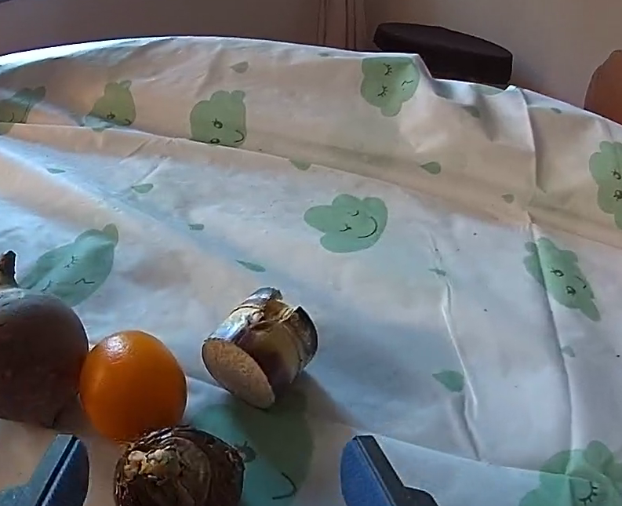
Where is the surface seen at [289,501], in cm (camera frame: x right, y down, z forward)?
(-0.4, 7.5, 13.4)

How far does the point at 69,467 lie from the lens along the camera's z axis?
0.288 ft

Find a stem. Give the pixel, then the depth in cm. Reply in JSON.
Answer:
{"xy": [6, 271], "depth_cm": 14.6}

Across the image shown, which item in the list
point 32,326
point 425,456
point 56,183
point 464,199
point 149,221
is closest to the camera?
point 32,326

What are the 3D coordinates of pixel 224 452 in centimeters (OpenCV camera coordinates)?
(-2.3, 5.5, 12.4)

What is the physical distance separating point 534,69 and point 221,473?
2.445m

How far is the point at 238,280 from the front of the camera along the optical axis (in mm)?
213

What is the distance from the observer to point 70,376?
136 millimetres

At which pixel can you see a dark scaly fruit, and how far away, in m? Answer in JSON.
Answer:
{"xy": [177, 488], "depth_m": 0.109}

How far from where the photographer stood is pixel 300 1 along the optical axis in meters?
1.999

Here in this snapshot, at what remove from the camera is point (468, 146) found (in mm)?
300

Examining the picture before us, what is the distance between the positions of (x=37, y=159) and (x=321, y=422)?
27.0 cm

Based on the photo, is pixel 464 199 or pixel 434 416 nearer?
pixel 434 416

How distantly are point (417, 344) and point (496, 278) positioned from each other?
2.80 inches

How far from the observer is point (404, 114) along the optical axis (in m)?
0.317

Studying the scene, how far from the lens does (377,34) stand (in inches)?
74.07

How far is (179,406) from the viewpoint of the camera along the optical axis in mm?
139

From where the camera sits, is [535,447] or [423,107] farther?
[423,107]

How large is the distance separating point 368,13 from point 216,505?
2603mm
